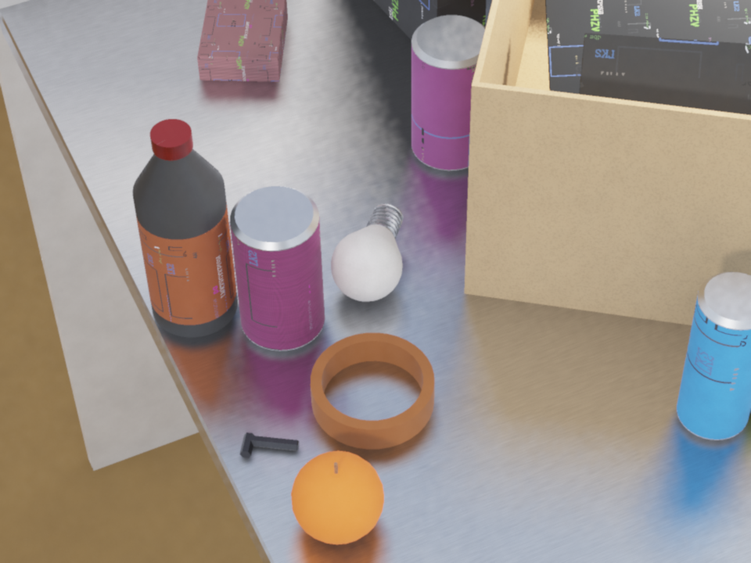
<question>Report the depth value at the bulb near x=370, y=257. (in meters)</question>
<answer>From the lens, the bulb near x=370, y=257 is about 1.33 m away.</answer>
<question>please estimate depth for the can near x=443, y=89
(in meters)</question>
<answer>In camera coordinates, the can near x=443, y=89 has a depth of 1.39 m.</answer>
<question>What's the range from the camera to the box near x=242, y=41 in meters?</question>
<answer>Along the camera's viewing axis, the box near x=242, y=41 is 1.54 m out.</answer>
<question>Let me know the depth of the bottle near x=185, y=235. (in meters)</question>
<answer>The camera is separated from the bottle near x=185, y=235 by 1.26 m.</answer>
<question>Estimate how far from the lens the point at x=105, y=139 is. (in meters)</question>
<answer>The point at x=105, y=139 has a depth from the camera of 1.50 m.</answer>
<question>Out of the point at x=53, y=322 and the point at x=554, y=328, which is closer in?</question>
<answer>Of the point at x=53, y=322 and the point at x=554, y=328, nearest the camera position is the point at x=554, y=328.</answer>
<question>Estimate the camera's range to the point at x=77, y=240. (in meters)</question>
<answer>In this image, the depth of the point at x=77, y=240 is roughly 1.87 m.</answer>
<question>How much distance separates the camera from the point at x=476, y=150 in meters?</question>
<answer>From the lens, the point at x=476, y=150 is about 1.25 m away.</answer>
